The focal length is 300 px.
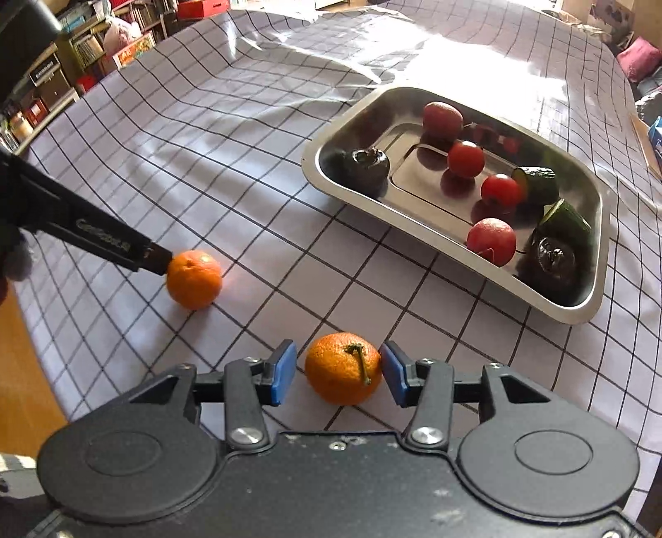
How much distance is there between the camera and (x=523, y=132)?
241mm

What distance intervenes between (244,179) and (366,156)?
4.40 inches

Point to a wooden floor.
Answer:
(25, 372)

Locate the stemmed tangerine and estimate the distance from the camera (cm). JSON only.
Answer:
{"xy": [343, 368], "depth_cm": 13.1}

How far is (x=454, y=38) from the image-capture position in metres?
0.43

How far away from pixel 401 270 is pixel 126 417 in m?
0.19

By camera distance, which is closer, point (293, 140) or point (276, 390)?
point (276, 390)

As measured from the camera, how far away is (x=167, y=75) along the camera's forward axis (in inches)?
13.62

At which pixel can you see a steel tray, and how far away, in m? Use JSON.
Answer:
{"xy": [315, 165], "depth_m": 0.224}

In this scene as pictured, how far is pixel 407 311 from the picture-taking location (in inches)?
7.94

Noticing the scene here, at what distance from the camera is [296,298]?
21.0cm

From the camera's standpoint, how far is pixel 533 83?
0.34m

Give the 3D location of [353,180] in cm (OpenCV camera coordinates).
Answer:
(1.1, -7.2, 23.7)

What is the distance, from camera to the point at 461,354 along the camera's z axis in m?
0.19

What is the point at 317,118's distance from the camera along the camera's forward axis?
306 millimetres

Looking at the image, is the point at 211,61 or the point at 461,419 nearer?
the point at 461,419

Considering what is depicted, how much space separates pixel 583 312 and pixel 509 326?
5.7cm

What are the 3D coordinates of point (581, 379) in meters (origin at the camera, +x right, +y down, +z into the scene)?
(0.180, 0.080, 0.167)

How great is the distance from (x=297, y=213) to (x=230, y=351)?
0.390ft

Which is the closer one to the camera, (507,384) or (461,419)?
(507,384)
